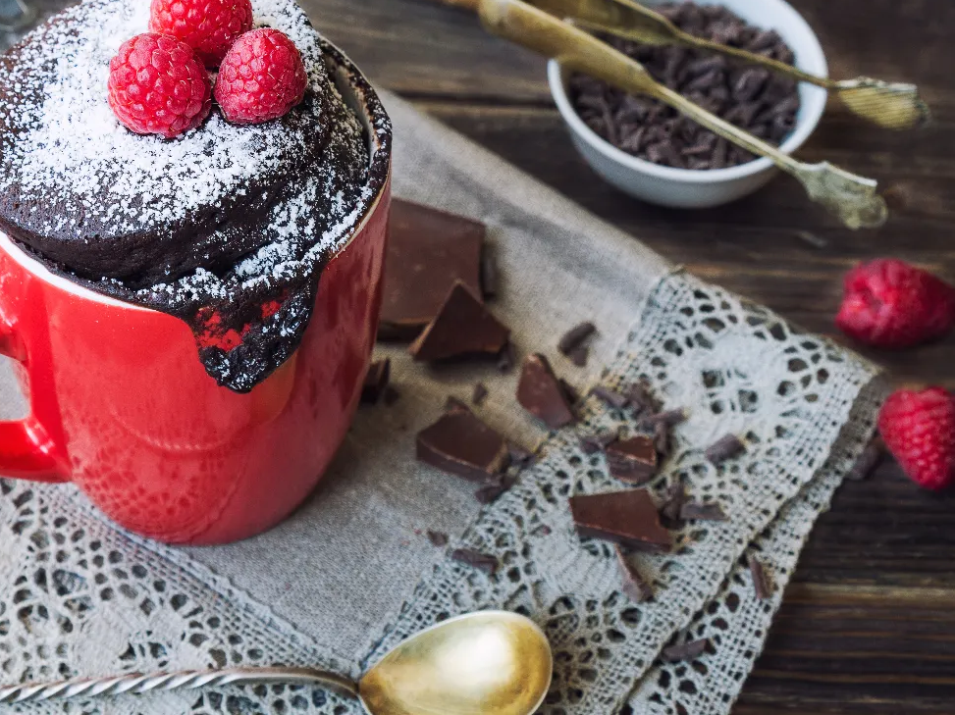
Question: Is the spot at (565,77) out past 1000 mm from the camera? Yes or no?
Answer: no

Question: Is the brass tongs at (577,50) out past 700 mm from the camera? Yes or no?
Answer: no

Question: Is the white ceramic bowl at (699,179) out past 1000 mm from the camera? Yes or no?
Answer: no

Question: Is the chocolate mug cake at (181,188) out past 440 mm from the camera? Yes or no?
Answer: no

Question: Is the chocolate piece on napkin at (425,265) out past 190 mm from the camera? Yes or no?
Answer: yes

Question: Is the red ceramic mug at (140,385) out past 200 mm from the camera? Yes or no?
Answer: yes

